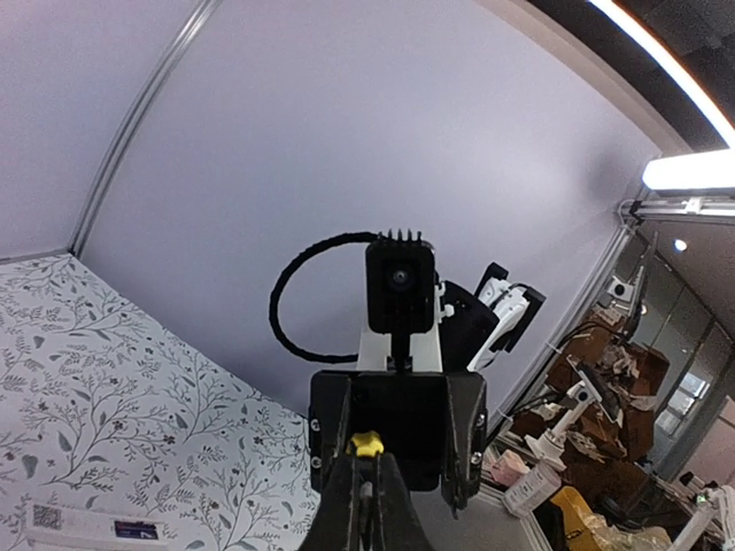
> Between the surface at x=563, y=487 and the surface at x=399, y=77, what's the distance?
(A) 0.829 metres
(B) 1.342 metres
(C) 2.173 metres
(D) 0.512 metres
(B) 1.342 metres
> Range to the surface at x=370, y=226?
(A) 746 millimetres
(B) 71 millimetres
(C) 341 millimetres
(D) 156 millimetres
(A) 746 millimetres
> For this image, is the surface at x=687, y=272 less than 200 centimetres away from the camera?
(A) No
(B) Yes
(A) No
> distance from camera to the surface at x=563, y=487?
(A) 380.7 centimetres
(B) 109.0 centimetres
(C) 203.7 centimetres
(B) 109.0 centimetres
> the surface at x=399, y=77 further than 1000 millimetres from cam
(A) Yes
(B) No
(B) No
